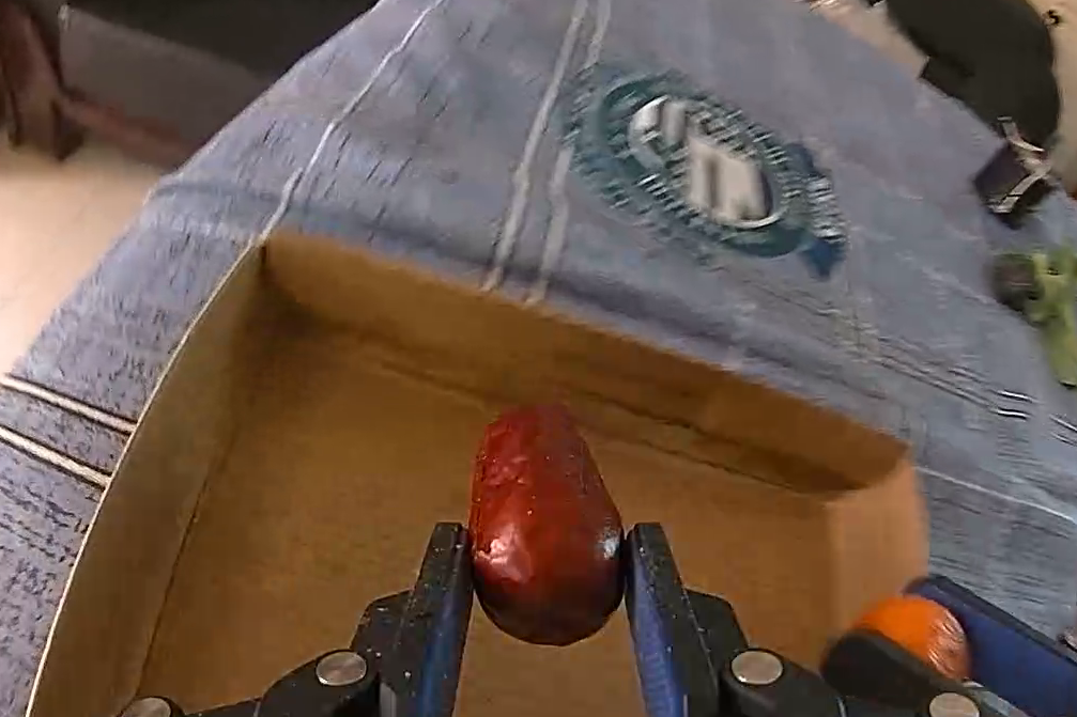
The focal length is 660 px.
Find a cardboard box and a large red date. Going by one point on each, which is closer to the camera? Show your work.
Cardboard box: at (306, 436), depth ≈ 16.1 cm
Large red date: at (543, 518), depth ≈ 11.1 cm
Comparison: 11.1 < 16.1
Closer to the camera: large red date
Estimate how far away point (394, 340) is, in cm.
17.1
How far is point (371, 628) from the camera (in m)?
0.090
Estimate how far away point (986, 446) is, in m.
0.265
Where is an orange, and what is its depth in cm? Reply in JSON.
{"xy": [906, 620], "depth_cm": 12.7}
